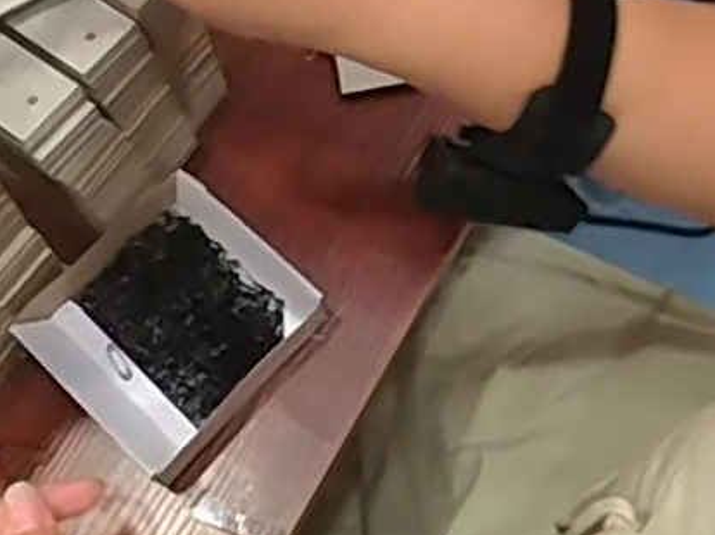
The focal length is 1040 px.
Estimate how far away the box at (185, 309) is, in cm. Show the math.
Edges: (260, 236), (83, 414)
Physical size ≈ 11.3 cm
Size in the image = √((260 - 83)² + (414 - 236)²) = 251 px
Depth = focal length × physical size / size in the image = 1040 × 11.3 / 251 = 46.8 cm
